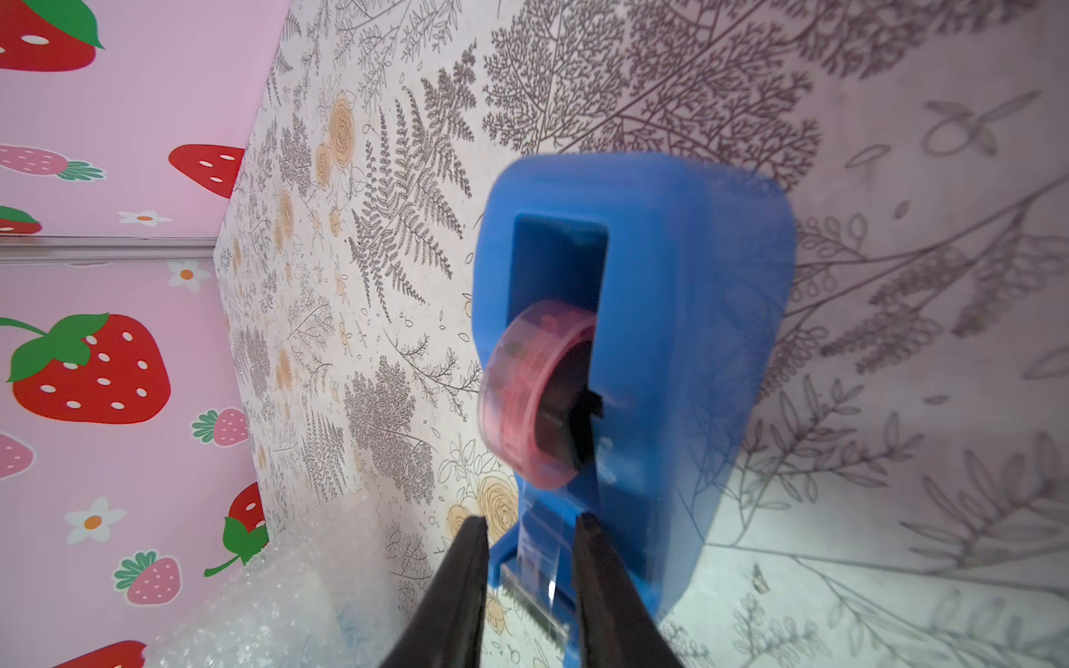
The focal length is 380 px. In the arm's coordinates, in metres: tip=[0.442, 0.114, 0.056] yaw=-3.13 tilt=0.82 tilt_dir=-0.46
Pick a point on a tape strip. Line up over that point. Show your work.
Tape strip: pixel (535, 538)
Going straight down, the gripper lands at: (564, 516)
Error right in the image ≈ -0.008 m
Error up in the image ≈ -0.008 m
Image right, in the arm's axes = (cos(yaw), sin(yaw)) = (cos(-3.13), sin(-3.13)) = (-1.000, -0.012)
Image up, in the arm's axes = (-sin(yaw), cos(yaw)) = (0.012, -1.000)
Move = error right × image right + error up × image up = -0.008 × (-1.000, -0.012) + (-0.008) × (0.012, -1.000) = (0.008, 0.008) m
Target = tip + move = (0.442, 0.114) + (0.008, 0.008) = (0.450, 0.122) m
Length of the move = √(0.008² + 0.008²) = 0.011 m
Lined up already (within 0.02 m)? 0.011 < 0.02, so yes
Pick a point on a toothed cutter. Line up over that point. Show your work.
Toothed cutter: pixel (535, 607)
Going straight down, the gripper lands at: (564, 516)
Error right in the image ≈ 0.000 m
Error up in the image ≈ -0.018 m
Image right, in the arm's axes = (cos(yaw), sin(yaw)) = (cos(-3.13), sin(-3.13)) = (-1.000, -0.012)
Image up, in the arm's axes = (-sin(yaw), cos(yaw)) = (0.012, -1.000)
Move = error right × image right + error up × image up = 0.000 × (-1.000, -0.012) + (-0.018) × (0.012, -1.000) = (0.000, 0.018) m
Target = tip + move = (0.442, 0.114) + (0.000, 0.018) = (0.442, 0.132) m
Length of the move = √(0.000² + 0.018²) = 0.018 m
Lined up already (within 0.02 m)? 0.018 < 0.02, so yes
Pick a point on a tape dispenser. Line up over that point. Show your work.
Tape dispenser: pixel (664, 348)
Going straight down, the gripper lands at: (564, 516)
Error right in the image ≈ 0.035 m
Error up in the image ≈ 0.052 m
Image right, in the arm's axes = (cos(yaw), sin(yaw)) = (cos(-3.13), sin(-3.13)) = (-1.000, -0.012)
Image up, in the arm's axes = (-sin(yaw), cos(yaw)) = (0.012, -1.000)
Move = error right × image right + error up × image up = 0.035 × (-1.000, -0.012) + 0.052 × (0.012, -1.000) = (-0.034, -0.052) m
Target = tip + move = (0.442, 0.114) + (-0.034, -0.052) = (0.408, 0.062) m
Length of the move = √((-0.034)² + (-0.052)²) = 0.062 m
Lined up already (within 0.02 m)? 0.062 ≥ 0.02, so no
